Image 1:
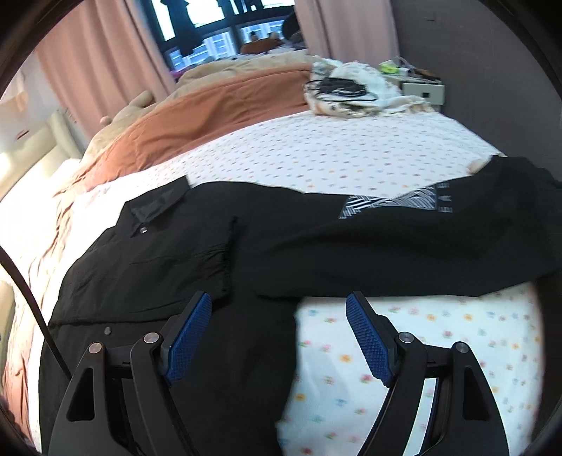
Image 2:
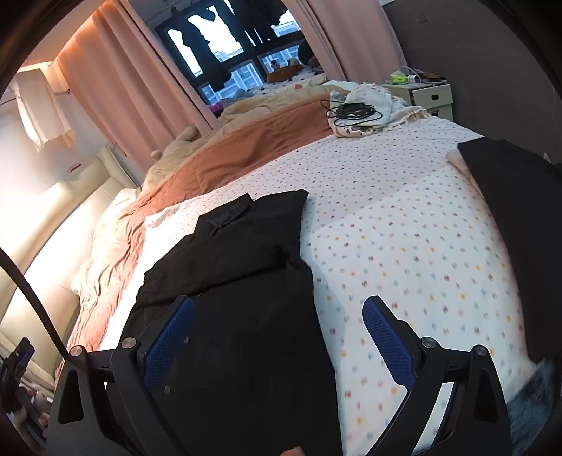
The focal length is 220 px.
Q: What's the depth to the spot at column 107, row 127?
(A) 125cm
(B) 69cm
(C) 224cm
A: A
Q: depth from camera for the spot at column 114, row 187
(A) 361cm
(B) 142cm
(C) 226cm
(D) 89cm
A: B
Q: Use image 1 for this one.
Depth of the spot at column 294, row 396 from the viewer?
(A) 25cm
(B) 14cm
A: B
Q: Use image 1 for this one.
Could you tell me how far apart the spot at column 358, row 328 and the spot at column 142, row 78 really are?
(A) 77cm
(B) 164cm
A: B
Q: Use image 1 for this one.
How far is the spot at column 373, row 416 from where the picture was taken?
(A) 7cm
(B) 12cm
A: B
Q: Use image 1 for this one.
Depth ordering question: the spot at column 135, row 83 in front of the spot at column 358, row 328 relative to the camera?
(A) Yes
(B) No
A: B
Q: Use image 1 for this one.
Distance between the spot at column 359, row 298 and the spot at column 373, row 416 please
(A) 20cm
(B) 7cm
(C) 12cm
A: C
